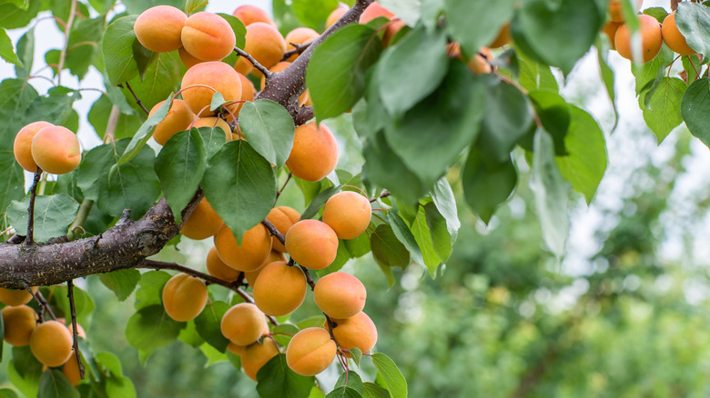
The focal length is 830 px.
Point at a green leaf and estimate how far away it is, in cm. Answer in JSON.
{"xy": [239, 186], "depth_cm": 60.9}
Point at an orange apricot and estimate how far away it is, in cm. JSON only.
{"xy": [312, 153], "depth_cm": 66.8}
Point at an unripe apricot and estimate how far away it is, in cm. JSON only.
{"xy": [212, 80], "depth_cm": 64.2}
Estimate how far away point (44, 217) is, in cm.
70.3
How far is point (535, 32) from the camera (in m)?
0.453
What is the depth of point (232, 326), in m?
0.767
